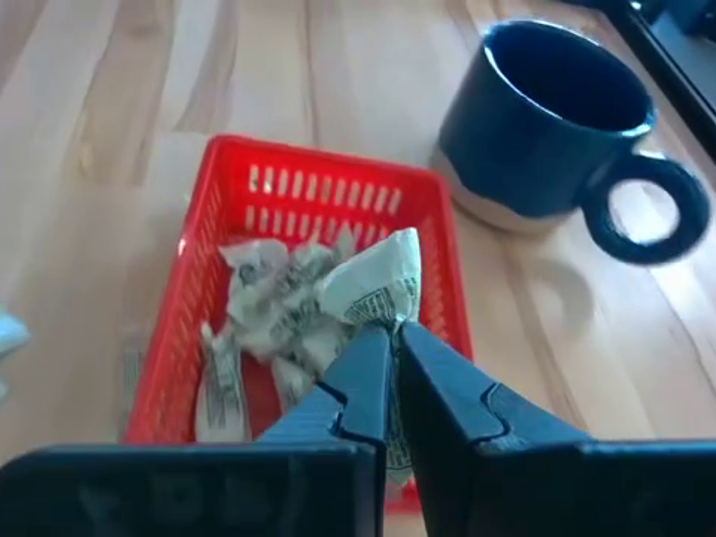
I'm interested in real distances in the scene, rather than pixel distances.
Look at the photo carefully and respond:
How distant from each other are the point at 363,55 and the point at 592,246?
225 millimetres

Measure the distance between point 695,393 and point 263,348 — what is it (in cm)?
23.7

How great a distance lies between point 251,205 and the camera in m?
0.238

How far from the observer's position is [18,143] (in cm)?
25.8

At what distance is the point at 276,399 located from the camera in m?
0.208

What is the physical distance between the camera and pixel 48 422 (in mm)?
187

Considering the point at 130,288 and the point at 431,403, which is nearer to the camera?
the point at 431,403

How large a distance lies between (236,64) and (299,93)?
5.0cm

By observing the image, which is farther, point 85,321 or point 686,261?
point 686,261

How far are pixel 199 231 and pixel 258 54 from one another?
0.711 feet

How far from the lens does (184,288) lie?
17.4cm

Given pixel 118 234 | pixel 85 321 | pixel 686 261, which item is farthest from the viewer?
pixel 686 261

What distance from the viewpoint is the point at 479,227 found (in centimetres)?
30.4

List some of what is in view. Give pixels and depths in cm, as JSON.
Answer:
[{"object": "basket", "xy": [433, 237], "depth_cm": 22.6}]

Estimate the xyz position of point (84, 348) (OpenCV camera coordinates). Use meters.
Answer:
(-0.117, 0.034, 0.206)

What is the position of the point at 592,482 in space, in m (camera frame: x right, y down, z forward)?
(0.018, 0.017, 0.038)

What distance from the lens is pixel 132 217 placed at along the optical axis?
24.9cm

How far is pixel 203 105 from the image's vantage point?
0.309 metres
